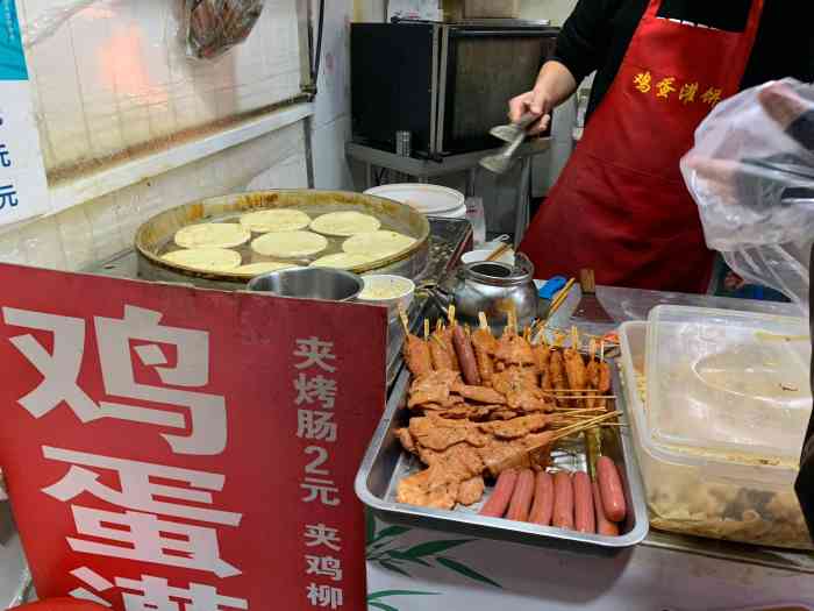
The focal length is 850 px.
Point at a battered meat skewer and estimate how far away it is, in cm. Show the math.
Position in the image: (576, 369)
Endpoints: (573, 328), (578, 407)
Apparent size = √((578 − 573)² + (407 − 328)²) = 79 px
Physical size ≈ 11.4 cm
Distance from the camera = focal length × physical size / apparent size = 850 × 11.4 / 79 = 122.7 cm
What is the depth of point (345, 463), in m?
1.153
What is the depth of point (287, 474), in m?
1.173
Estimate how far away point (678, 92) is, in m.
1.751
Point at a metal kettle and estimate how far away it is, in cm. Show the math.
Position in the image: (491, 292)
Endpoints: (430, 293), (536, 292)
Apparent size = √((536 − 430)² + (293 − 292)²) = 106 px
Physical size ≈ 16.8 cm
Distance from the camera = focal length × physical size / apparent size = 850 × 16.8 / 106 = 134.7 cm
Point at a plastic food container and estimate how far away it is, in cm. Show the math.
Position in the image: (720, 420)
Endpoints: (697, 308), (745, 541)
Apparent size = √((745 − 697)² + (541 − 308)²) = 238 px
Physical size ≈ 29.3 cm
Distance from the camera = focal length × physical size / apparent size = 850 × 29.3 / 238 = 104.6 cm
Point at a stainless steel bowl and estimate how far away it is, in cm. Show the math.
Position in the image: (309, 284)
Endpoints: (249, 282), (363, 285)
Apparent size = √((363 − 249)² + (285 − 282)²) = 114 px
Physical size ≈ 17.5 cm
Distance from the camera = focal length × physical size / apparent size = 850 × 17.5 / 114 = 130.5 cm
